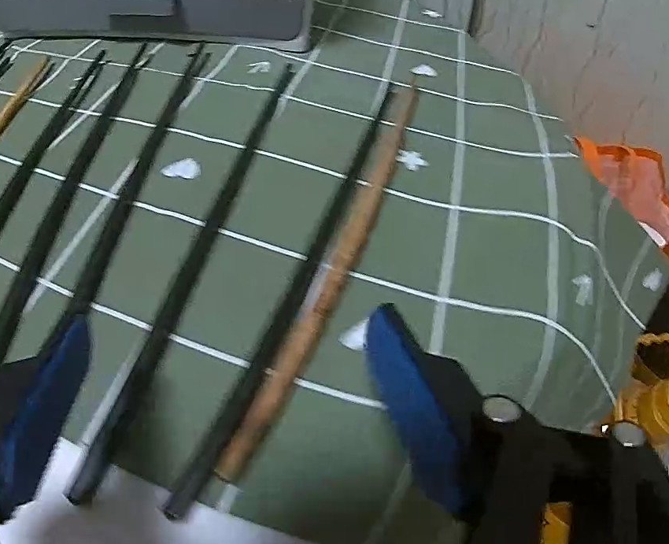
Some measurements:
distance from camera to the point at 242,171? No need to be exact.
21 cm

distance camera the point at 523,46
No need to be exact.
59 cm

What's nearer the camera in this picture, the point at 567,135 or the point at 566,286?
the point at 566,286

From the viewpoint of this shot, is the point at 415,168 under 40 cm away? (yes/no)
yes

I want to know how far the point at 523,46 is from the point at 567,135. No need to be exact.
43 cm

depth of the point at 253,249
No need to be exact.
19 cm

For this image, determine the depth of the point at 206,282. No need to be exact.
17 cm

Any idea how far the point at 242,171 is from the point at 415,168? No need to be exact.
8 cm

